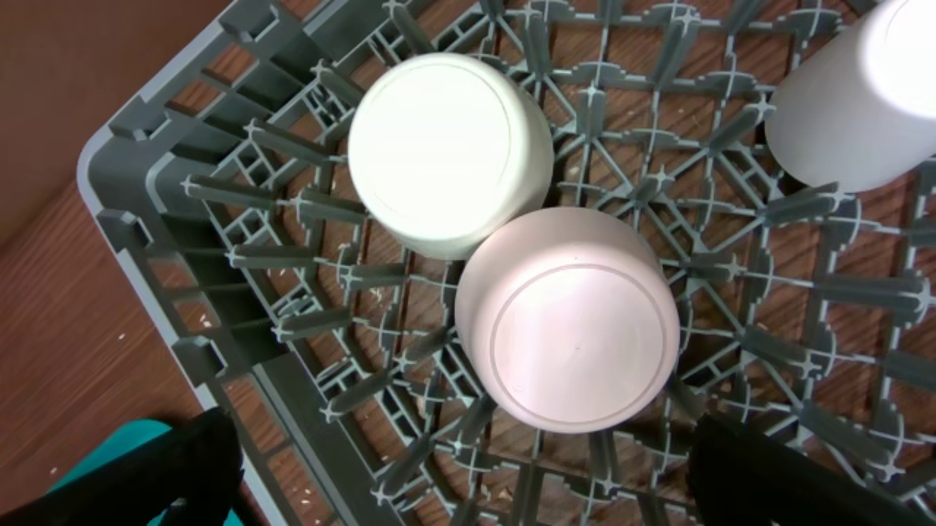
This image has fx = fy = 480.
Going to the cup and then back again, does the gripper move leftward first, in the camera's view?
(A) yes
(B) no
B
With pixel columns counted from the left edge, is the centre column minus the grey dish rack near column 220, row 195's column positive or negative?
(A) negative
(B) positive
B
Is there more horizontal room between the grey dish rack near column 220, row 195 and the left edge of the photo than between it and the right edge?
(A) yes
(B) no
B
Camera's-eye view: which sideways move, left or right, would carry the gripper clear of the cup?
(A) right
(B) left
B
